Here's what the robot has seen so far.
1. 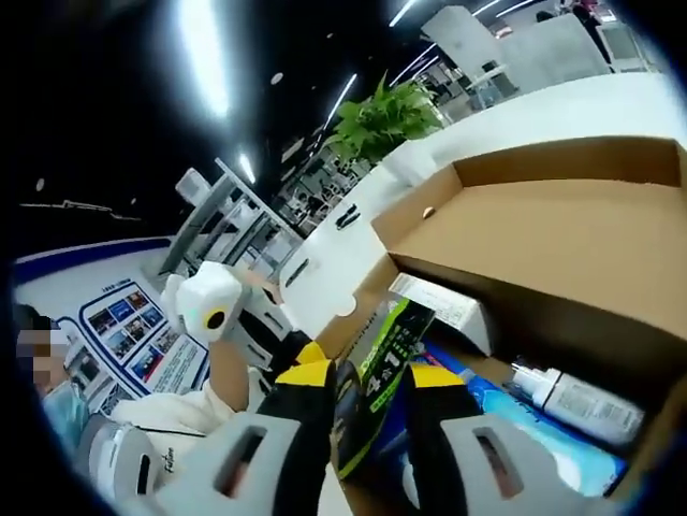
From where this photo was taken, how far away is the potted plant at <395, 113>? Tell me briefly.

512 mm from the camera.

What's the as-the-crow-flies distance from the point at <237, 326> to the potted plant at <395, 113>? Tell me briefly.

Best guess: 605 mm.

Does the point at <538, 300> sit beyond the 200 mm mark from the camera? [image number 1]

No

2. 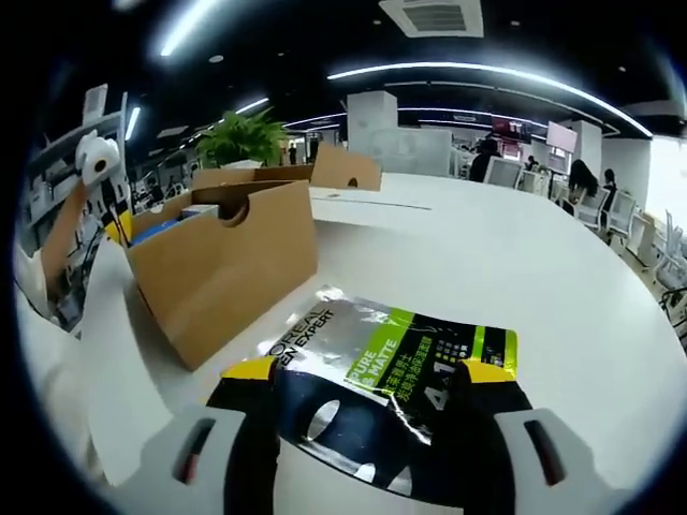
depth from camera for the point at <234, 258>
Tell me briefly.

136 mm, roughly.

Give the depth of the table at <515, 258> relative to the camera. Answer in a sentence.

The table at <515, 258> sits about 244 mm away.

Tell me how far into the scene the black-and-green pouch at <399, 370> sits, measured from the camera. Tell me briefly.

121 mm or so.

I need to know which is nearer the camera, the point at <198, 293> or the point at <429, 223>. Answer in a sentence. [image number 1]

That's the point at <198, 293>.

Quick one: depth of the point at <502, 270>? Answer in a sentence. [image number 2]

The camera is 218 mm from the point at <502, 270>.

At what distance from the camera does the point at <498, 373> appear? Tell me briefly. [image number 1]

147 mm.

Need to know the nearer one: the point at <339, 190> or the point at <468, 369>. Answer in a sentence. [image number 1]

The point at <468, 369> is closer.

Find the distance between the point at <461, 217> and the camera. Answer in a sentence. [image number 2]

I'd say 392 mm.

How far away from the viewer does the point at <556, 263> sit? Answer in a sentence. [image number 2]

It's 227 mm away.

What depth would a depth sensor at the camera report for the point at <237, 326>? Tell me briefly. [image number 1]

Maybe 214 mm.

